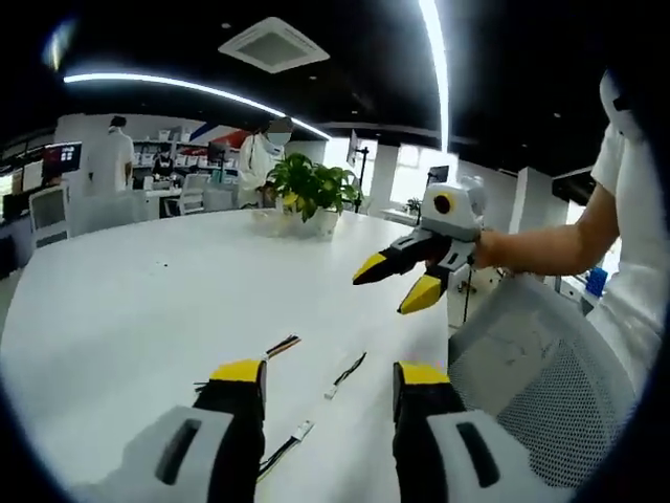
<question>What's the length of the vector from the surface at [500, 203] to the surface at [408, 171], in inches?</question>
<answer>roughly 94.6 inches</answer>
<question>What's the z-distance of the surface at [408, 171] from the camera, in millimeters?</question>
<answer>roughly 4843 millimeters</answer>
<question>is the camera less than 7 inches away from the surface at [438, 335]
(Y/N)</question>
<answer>N</answer>
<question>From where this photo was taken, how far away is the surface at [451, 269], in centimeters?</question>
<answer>roughly 20.9 centimeters</answer>
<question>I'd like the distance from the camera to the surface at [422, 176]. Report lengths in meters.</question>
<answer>roughly 4.713 meters</answer>
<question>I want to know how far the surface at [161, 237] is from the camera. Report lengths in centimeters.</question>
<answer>roughly 59.5 centimeters</answer>
